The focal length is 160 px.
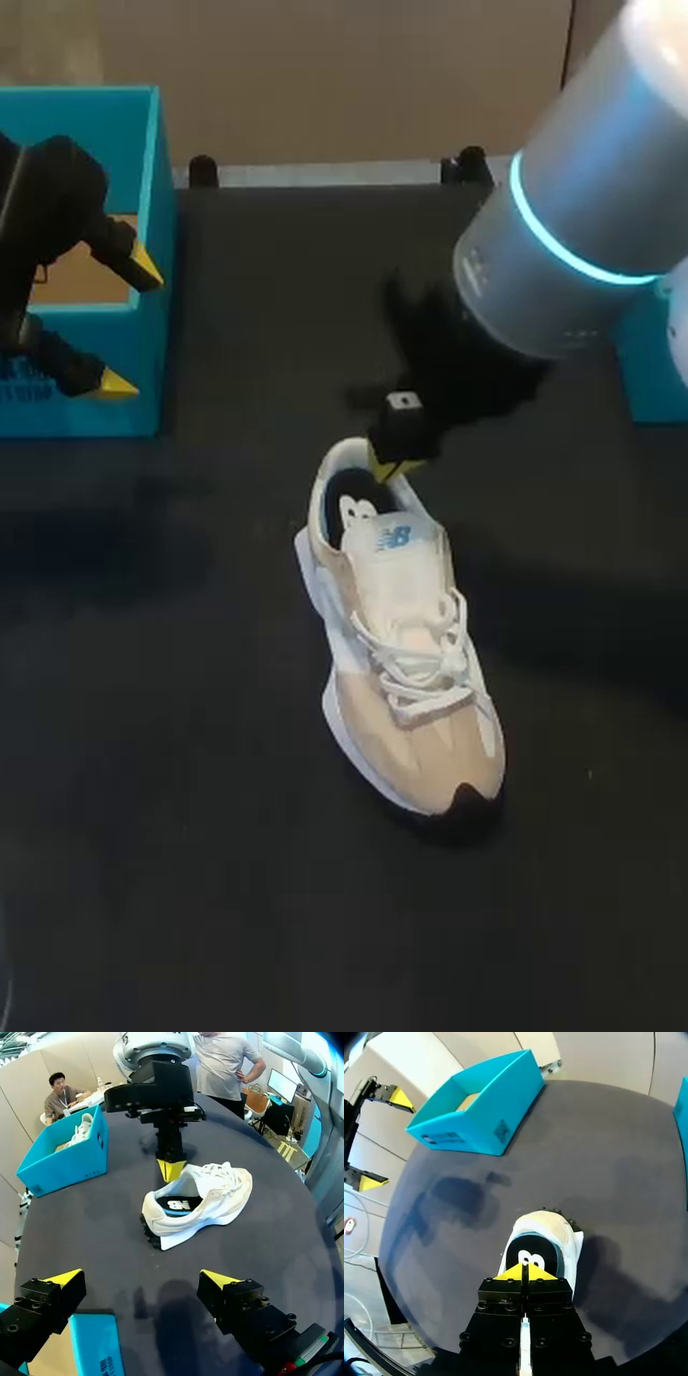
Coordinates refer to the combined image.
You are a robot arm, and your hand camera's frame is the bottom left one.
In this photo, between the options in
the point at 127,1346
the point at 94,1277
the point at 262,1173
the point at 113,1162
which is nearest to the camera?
the point at 127,1346

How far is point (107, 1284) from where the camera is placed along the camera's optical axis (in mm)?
284

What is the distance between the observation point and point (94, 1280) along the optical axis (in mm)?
289

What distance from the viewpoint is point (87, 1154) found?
0.402 meters

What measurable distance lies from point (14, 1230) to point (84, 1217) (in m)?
1.608

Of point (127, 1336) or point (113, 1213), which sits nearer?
point (127, 1336)

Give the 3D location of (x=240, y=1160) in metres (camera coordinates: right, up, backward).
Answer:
(0.228, 0.141, -0.482)

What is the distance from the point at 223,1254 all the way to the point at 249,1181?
0.173 meters

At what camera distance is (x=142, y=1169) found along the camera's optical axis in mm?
480

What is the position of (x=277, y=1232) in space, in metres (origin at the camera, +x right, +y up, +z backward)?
(0.268, -0.064, -0.334)

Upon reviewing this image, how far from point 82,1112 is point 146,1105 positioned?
2.100ft

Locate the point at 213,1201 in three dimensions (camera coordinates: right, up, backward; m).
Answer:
(0.075, 0.005, -0.287)

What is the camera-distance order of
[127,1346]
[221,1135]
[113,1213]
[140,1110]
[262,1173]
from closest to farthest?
[140,1110]
[127,1346]
[113,1213]
[262,1173]
[221,1135]

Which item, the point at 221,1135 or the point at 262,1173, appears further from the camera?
the point at 221,1135

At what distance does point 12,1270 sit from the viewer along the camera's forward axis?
2.661 feet

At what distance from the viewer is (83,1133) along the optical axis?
1.586ft

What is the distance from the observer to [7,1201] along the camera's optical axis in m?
1.074

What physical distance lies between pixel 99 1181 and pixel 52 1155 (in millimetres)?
170

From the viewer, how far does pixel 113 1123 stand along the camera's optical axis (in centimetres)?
70.7

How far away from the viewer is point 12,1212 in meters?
1.125

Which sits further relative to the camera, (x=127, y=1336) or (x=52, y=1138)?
(x=52, y=1138)

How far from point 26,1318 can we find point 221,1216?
1.118 feet

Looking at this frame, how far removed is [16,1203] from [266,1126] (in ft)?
12.039
